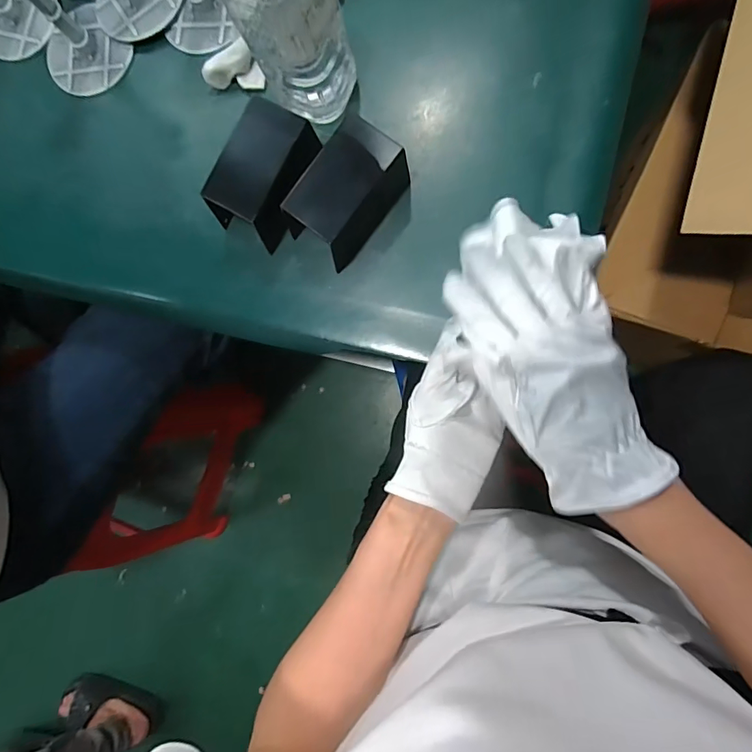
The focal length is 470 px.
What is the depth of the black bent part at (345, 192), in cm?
40.2
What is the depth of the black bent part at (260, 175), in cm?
40.4
